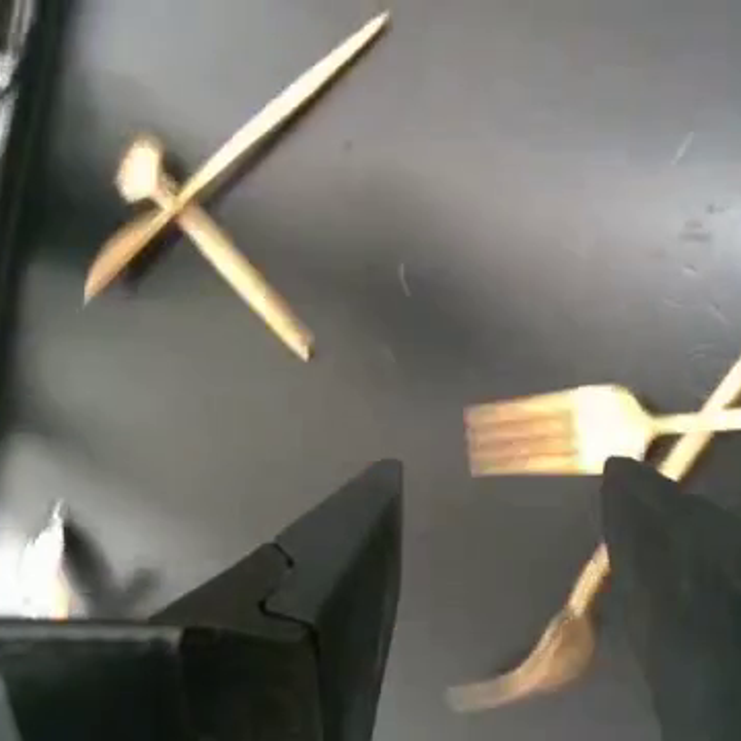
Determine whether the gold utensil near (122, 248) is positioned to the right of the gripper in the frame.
No.
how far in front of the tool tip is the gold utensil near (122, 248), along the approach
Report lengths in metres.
About 0.277 metres.
